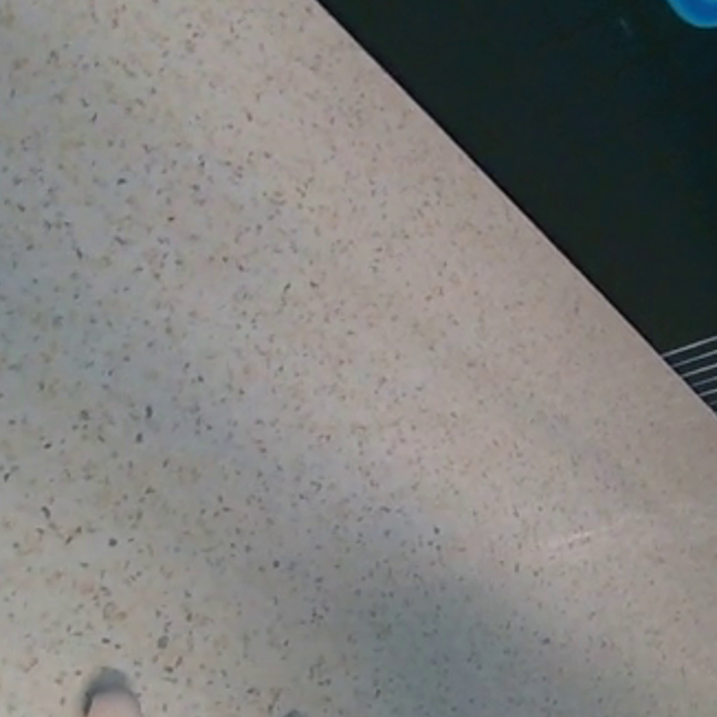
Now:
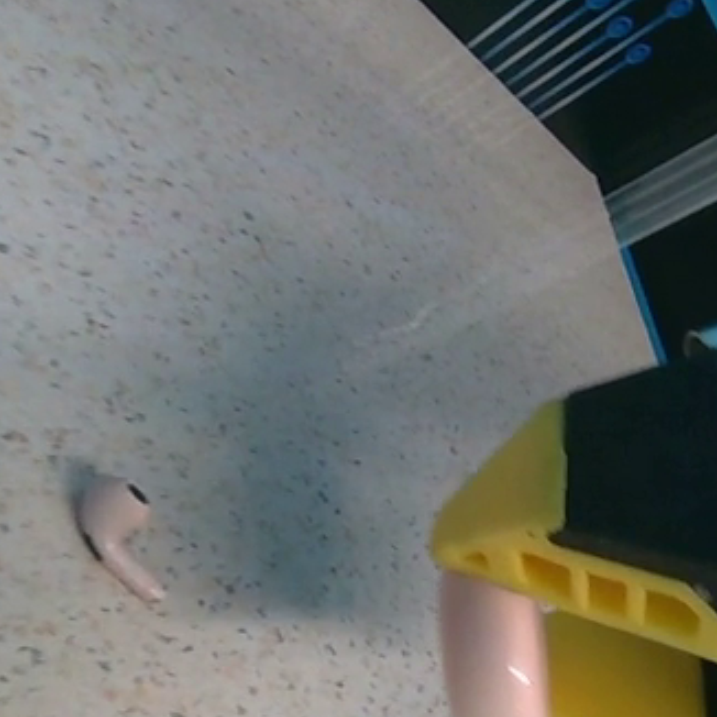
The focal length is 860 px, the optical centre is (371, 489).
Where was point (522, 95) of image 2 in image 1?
[704, 395]
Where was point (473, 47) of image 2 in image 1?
[667, 357]
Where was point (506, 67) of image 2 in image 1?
[694, 374]
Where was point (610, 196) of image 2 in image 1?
out of view
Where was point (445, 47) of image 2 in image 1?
[643, 353]
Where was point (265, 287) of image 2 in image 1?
[434, 585]
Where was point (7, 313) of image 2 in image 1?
[269, 608]
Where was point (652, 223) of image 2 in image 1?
out of view
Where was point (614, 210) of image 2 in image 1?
out of view
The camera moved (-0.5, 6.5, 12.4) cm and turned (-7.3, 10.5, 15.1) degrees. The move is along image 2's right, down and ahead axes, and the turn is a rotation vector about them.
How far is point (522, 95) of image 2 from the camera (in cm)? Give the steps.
Same point in image 1: (704, 395)
Lens distortion: small
Corrected for the turn = (704, 395) rotated by (7.3, -10.5, -15.1) degrees = (492, 228)
Disparity in y = 228 - 95 = 133 px
Pixels from centre = 228 - 489 = -261 px
Depth = (focal length · move down - pixels from centre · move ahead) / disparity = (860 · 6.5 - (-261) · 12.4) / 133 = (5590 - (-3236.4)) / 133 = 8826.4 / 133 = 66.4 cm
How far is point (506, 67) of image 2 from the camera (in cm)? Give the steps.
Same point in image 1: (694, 374)
Lens distortion: small
Corrected for the turn = (694, 374) rotated by (7.3, -10.5, -15.1) degrees = (479, 210)
Disparity in y = 210 - 67 = 143 px
Pixels from centre = 210 - 489 = -279 px
Depth = (focal length · move down - pixels from centre · move ahead) / disparity = (860 · 6.5 - (-279) · 12.4) / 143 = (5590 - (-3459.6)) / 143 = 9049.6 / 143 = 63.3 cm
